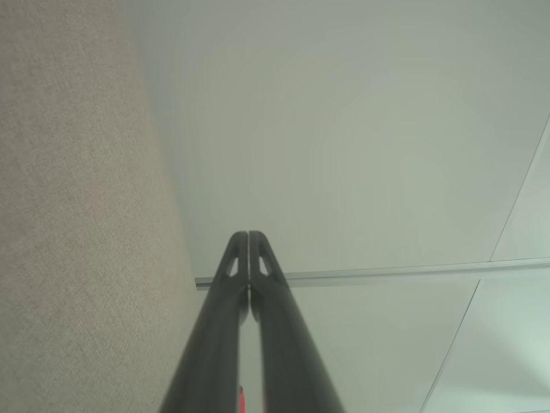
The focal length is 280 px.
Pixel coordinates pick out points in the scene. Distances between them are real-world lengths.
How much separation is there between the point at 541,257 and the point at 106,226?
1205 mm

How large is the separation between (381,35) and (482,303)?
91.5 centimetres

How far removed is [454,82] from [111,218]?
0.79 m

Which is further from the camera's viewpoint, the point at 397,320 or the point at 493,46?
the point at 397,320

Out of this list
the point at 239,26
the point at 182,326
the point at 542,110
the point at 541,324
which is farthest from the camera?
the point at 541,324

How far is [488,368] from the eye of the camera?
1086mm

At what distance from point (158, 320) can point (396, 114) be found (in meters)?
0.69

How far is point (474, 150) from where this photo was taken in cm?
77.3

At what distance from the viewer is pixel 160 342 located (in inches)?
11.98

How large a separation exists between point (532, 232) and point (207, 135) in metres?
0.99

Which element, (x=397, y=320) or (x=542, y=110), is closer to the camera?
(x=542, y=110)

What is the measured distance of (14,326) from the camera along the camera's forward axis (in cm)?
13.3

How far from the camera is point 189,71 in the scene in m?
0.64

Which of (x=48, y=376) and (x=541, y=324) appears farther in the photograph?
(x=541, y=324)

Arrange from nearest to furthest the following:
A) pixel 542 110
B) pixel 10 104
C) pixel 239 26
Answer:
1. pixel 10 104
2. pixel 239 26
3. pixel 542 110

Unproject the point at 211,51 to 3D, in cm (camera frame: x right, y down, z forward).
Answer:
(-14.2, -34.3, 62.4)

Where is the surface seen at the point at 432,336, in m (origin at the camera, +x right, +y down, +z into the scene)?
(0.578, 0.481, 1.046)

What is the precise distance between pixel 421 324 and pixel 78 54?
4.007 feet

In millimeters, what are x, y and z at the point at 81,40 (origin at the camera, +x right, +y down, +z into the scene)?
(-156, -134, 215)

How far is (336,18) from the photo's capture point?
0.62 m

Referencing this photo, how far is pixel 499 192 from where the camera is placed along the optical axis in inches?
32.87

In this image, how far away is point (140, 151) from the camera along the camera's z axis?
0.31 metres

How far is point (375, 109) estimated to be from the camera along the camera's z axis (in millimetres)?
708
